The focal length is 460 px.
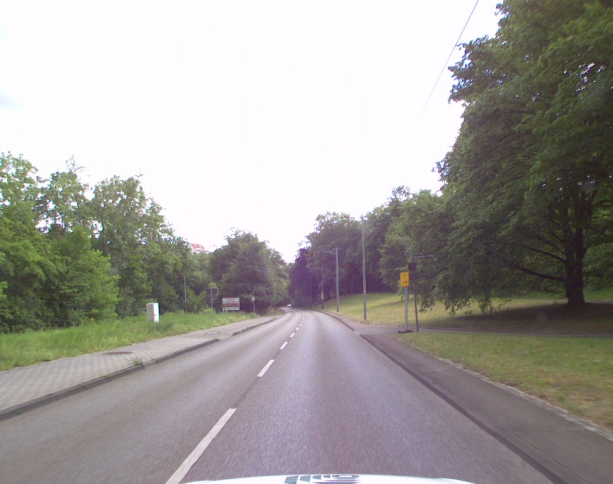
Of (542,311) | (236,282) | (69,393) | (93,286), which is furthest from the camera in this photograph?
(236,282)

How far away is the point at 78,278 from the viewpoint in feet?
139

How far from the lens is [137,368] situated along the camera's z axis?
11314mm

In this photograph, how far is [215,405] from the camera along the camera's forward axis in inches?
269

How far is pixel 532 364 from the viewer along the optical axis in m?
8.14

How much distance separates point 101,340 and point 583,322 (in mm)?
18958

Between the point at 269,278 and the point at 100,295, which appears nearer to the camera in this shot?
the point at 100,295

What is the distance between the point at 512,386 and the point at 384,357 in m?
5.45

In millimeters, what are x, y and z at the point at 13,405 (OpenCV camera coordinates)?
(-4607, 2555, 7051)

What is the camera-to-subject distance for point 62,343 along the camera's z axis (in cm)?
1514

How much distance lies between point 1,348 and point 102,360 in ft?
11.3

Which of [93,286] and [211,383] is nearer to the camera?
[211,383]

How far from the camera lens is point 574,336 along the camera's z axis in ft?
39.8

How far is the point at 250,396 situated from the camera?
7.52m

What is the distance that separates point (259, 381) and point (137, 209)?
173 feet

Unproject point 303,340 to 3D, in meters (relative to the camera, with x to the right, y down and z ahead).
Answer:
(-0.10, 4.30, 19.86)

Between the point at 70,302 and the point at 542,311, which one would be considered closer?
the point at 542,311

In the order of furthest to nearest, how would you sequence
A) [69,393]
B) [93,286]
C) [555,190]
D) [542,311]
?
[93,286] → [542,311] → [555,190] → [69,393]

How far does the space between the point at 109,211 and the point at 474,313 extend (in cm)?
5274

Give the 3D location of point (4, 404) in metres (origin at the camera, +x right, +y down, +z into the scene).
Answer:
(-4.78, 2.56, 7.12)

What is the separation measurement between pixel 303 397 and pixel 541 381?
3796 mm

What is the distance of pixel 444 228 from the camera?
23798 mm

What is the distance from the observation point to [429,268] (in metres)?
25.8
